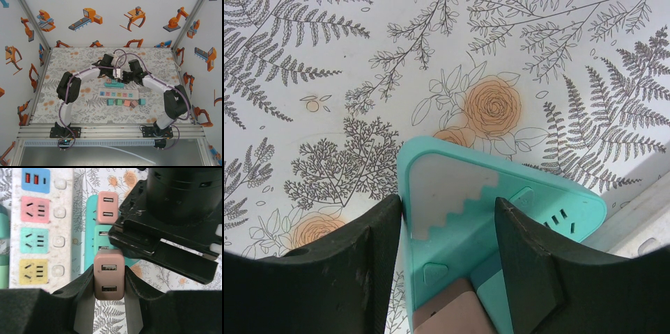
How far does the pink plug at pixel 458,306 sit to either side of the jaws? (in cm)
Right: 0.6 centimetres
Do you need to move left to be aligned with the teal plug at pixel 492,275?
No
